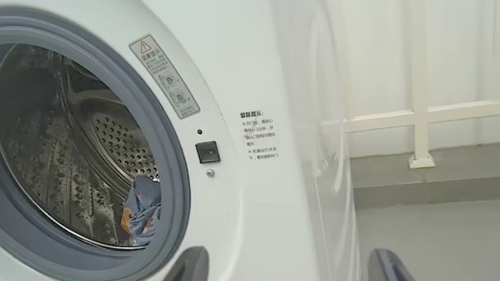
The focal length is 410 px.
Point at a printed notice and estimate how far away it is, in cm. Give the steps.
Pixel: (150, 54)
Edges: (140, 40), (192, 113)
Apparent span = √((192 − 140)² + (113 − 40)²) = 90 px
True span ≈ 7.9 cm
Depth = focal length × true span / apparent span = 410 × 7.9 / 90 = 36.0 cm
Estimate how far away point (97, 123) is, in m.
0.757
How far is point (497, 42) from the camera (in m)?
0.991
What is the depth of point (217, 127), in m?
0.385
